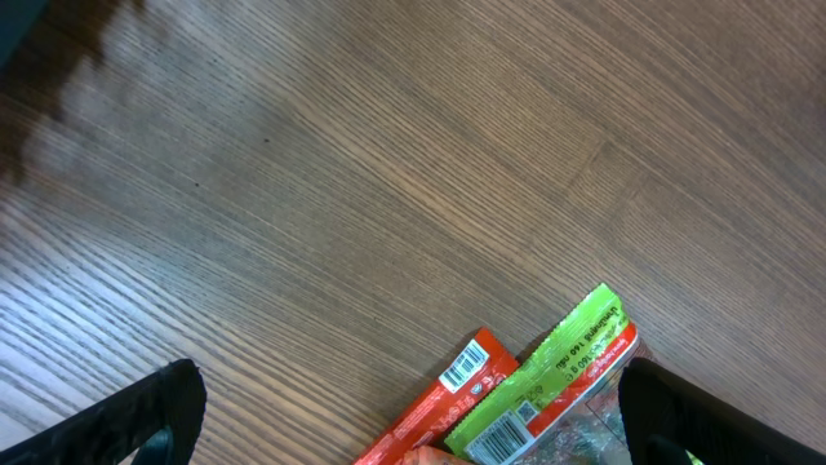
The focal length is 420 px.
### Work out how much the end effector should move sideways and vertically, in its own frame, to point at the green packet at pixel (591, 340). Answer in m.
0.112 m to the right, 0.105 m down

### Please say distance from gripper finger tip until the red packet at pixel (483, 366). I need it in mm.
178 mm

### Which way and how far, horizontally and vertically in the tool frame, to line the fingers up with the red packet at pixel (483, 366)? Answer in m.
0.043 m to the right, 0.117 m down

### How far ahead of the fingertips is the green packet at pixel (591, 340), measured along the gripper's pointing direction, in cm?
13.7 cm

